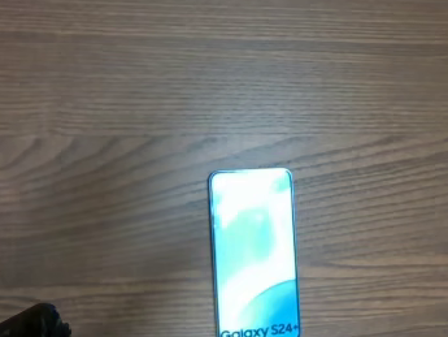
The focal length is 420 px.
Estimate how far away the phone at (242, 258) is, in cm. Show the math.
Actual span: about 7.4 cm
Edge pixels: (213, 260), (295, 256)
Span in pixels = sqrt((295 - 213)^2 + (260 - 256)^2) = 82 px
Depth = focal length * actual span / span in pixels = 420 * 7.4 / 82 = 37.9 cm
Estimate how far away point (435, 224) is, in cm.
43.0
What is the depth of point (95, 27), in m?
0.36
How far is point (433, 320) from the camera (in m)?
0.42
